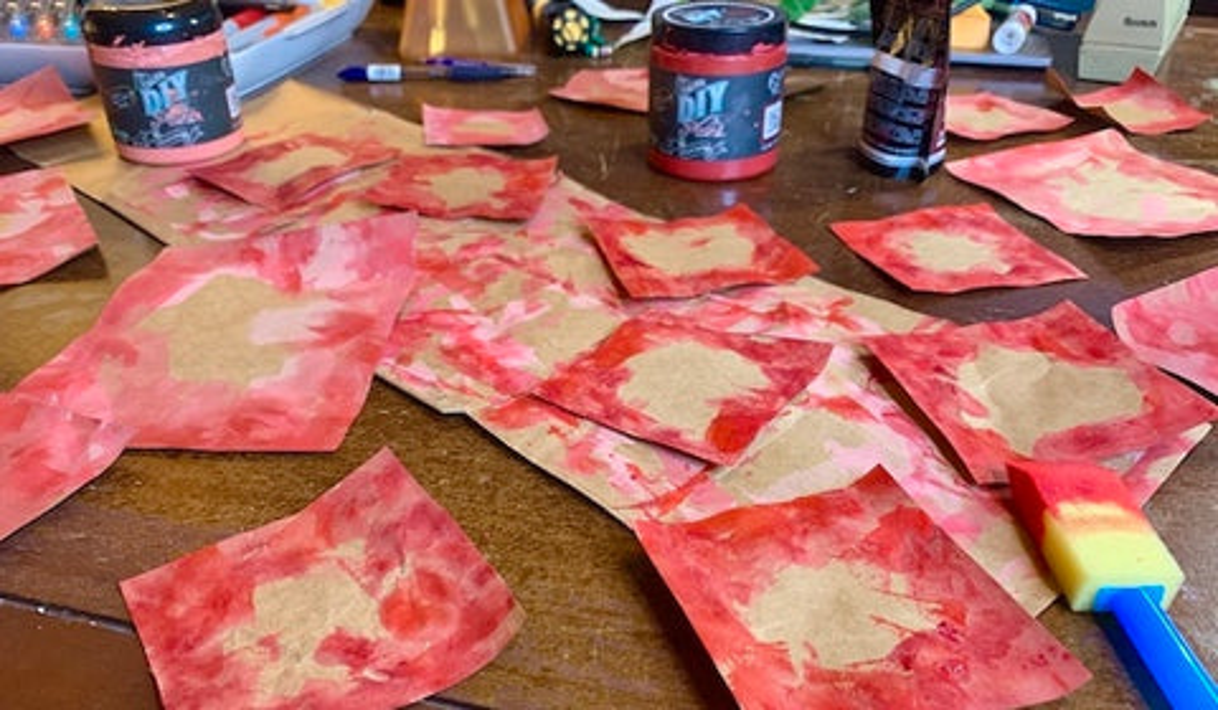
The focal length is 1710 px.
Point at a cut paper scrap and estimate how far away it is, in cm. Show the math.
Position in the image: (244, 341)
Endpoints: (21, 391), (412, 275)
Apparent span = √((412 - 21)² + (391 - 275)²) = 408 px
Actual span ≈ 13.5 cm
Distance from the camera = focal length · actual span / apparent span = 1710 · 13.5 / 408 = 56.6 cm
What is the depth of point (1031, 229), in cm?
64.9
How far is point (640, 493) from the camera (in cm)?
49.5
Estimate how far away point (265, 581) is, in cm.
46.6
